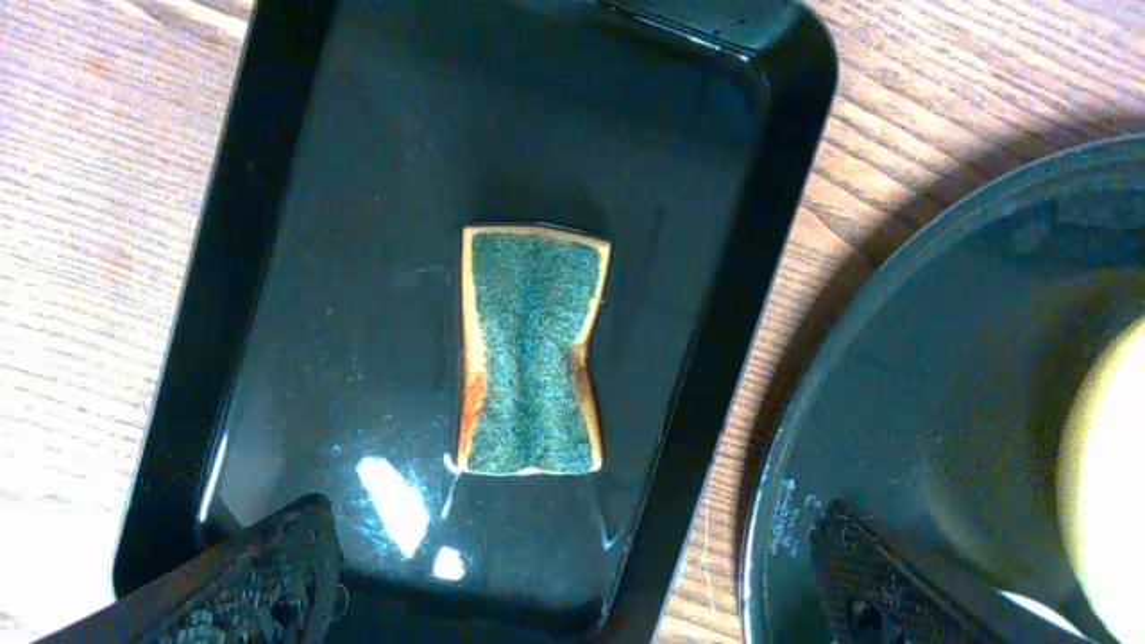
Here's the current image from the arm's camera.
For the log: distance between the sponge at (534, 349) and the small rectangular tray at (213, 269)? (in metres) Round it. 0.11
What width must the gripper clear to close on the sponge? (in metres) Round it. 0.05
Guess how far the small rectangular tray is from the lens. (in metres) Round it. 0.19
Roughly how long would you say the sponge is? (in metres) Round it. 0.10
